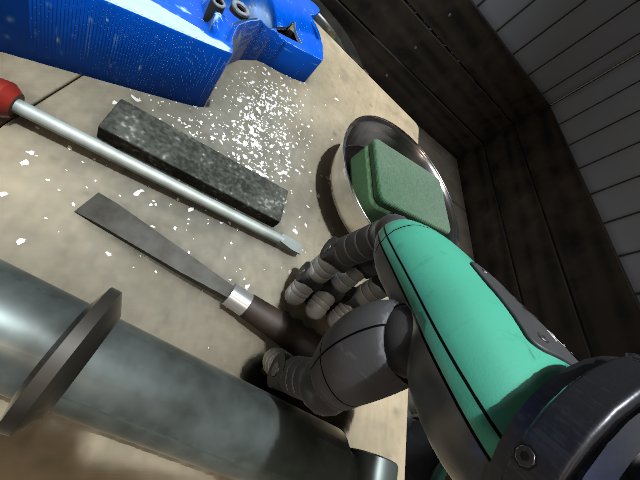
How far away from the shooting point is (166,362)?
0.383 ft

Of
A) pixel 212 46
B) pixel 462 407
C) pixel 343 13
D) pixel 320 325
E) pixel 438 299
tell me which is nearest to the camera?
pixel 462 407

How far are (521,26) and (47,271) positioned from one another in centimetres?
119.2

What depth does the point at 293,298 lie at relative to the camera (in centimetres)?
19.5

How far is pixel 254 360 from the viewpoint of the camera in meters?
0.180

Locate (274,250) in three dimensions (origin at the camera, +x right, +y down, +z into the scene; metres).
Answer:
(-0.031, 0.007, 0.216)

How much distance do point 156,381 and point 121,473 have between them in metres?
0.054

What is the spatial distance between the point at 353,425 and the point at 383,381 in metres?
0.132

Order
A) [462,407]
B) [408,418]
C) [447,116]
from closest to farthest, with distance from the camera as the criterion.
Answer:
[462,407]
[408,418]
[447,116]

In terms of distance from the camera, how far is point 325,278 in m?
0.186

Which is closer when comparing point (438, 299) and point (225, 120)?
point (438, 299)

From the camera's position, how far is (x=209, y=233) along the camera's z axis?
0.191m

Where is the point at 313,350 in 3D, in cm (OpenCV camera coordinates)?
(-0.4, 6.4, 18.4)

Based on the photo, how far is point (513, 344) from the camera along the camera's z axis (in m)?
0.075

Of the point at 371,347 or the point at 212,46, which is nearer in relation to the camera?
the point at 371,347

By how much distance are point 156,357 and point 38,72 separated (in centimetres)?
16.5

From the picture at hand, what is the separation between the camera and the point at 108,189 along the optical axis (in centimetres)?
16.5

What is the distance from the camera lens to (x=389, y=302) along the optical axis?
10.2cm

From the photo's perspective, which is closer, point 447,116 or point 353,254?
point 353,254

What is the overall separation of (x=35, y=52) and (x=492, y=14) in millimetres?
1083

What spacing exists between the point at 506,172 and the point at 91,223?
1.214 m

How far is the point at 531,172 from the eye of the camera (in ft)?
3.316

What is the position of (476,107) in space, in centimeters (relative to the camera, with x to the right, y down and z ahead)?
(54.1, -45.8, 109.5)
